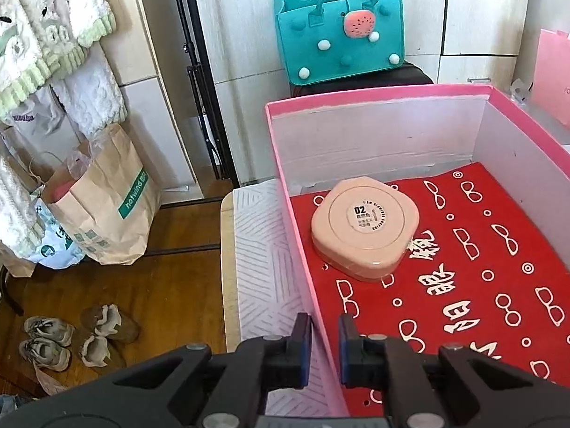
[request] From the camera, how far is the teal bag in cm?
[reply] The teal bag has a depth from the camera of 68.6 centimetres.
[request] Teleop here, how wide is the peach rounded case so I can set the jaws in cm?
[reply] The peach rounded case is roughly 7.3 centimetres across.
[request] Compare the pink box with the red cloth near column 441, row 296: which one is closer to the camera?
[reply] Of the pink box and the red cloth near column 441, row 296, the camera is closer to the red cloth.
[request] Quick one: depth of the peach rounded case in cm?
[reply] From the viewpoint of this photo, the peach rounded case is 25.8 centimetres away.
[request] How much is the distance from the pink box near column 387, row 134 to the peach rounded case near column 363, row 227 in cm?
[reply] Measured in 3D, the distance from the pink box near column 387, row 134 to the peach rounded case near column 363, row 227 is 9.0 centimetres.
